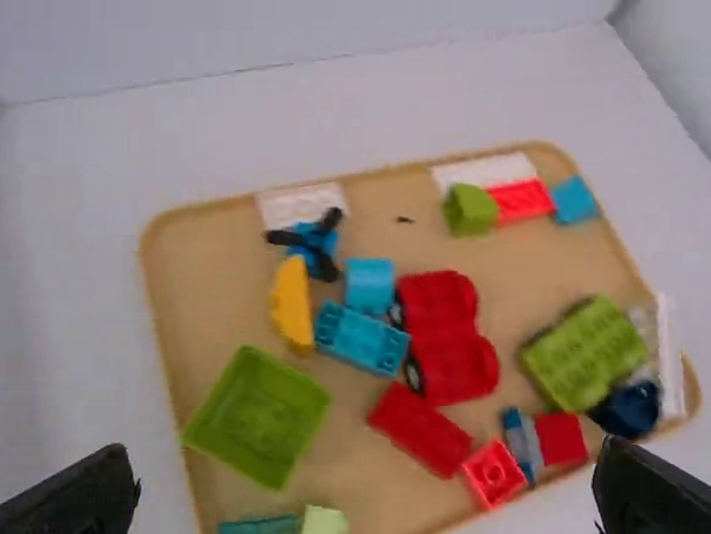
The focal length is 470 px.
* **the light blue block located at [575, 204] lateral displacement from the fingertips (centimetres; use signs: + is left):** -18
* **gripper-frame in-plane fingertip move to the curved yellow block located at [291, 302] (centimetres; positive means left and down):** 5, 7
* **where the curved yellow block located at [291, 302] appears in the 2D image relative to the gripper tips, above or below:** above
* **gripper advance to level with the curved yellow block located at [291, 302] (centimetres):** 20
